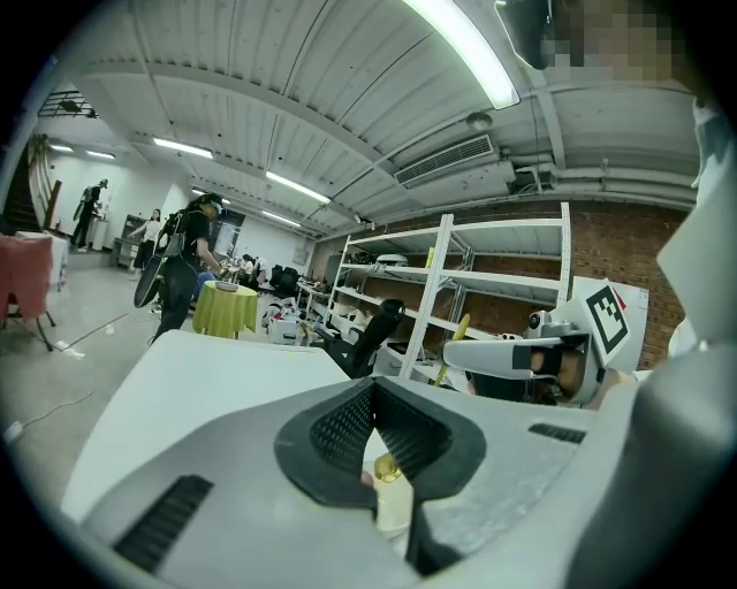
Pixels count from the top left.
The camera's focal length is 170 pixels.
Say which is nearer to the lens: the point at [341, 360] or the point at [357, 236]. Answer in JSON.
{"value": "point at [341, 360]"}
How far does the camera sit from the point at [304, 145] (meters)? Answer in JSON.
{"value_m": 2.06}
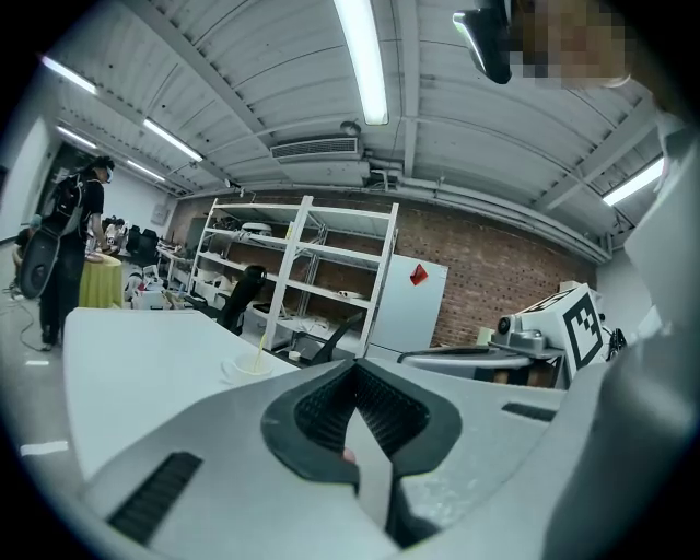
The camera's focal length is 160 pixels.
How far does the camera sit from the tall white open shelving rack at [312, 257] (meters)? Answer in JSON.
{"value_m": 2.29}
